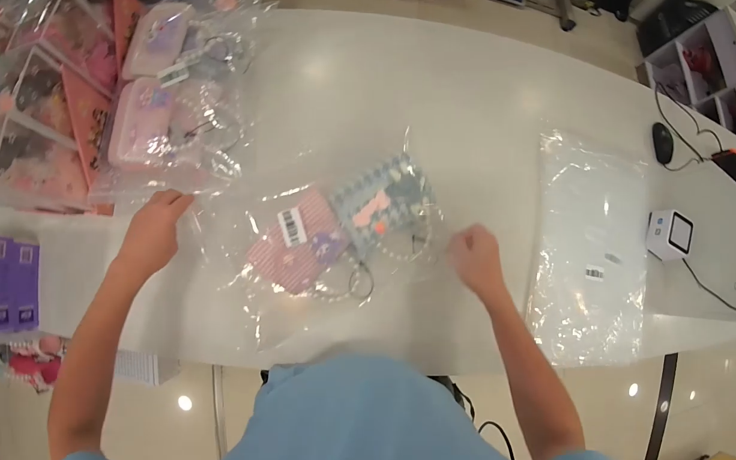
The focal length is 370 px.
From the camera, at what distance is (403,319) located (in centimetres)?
58.8

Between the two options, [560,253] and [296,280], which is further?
[560,253]

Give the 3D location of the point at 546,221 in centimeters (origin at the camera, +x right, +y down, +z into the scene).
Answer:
(33.4, -1.9, 63.8)

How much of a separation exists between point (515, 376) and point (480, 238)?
21.3 cm

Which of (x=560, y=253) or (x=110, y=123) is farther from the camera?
(x=560, y=253)

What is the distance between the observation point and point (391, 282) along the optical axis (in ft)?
1.937

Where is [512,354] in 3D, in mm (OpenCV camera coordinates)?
(191, 166, 448)

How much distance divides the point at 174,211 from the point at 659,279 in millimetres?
961

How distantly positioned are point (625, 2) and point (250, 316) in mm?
2784

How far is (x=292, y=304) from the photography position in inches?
22.71

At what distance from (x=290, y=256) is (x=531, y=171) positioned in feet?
1.492

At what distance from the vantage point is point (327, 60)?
63.0 centimetres

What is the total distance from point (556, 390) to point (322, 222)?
399 millimetres

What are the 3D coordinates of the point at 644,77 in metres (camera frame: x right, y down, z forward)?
(1.686, -0.998, 1.682)

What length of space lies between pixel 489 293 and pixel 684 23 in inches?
103.48

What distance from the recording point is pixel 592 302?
2.036ft

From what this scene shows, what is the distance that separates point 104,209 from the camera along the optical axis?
0.562 metres

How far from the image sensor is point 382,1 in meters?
1.634

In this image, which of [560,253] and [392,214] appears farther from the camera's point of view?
[560,253]

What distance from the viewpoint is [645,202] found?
0.665m

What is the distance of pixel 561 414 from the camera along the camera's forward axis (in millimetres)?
361
